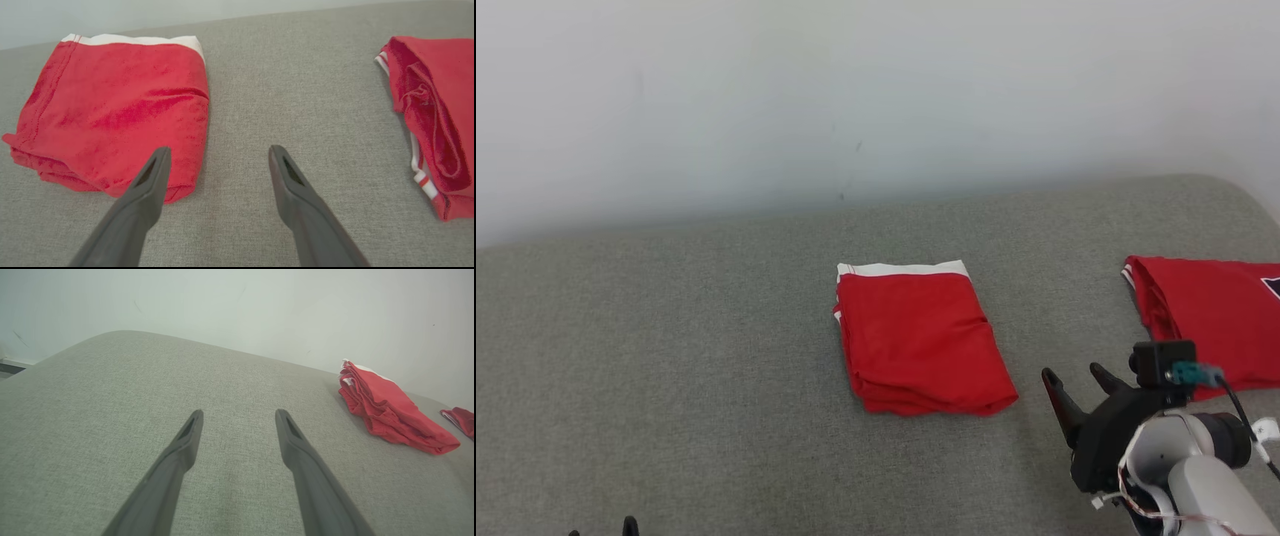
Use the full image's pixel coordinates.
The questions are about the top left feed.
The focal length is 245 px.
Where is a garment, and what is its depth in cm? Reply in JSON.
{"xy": [117, 107], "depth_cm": 20.9}
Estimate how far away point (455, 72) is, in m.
0.191
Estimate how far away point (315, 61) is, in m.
0.273
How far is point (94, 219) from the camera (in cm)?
20.1
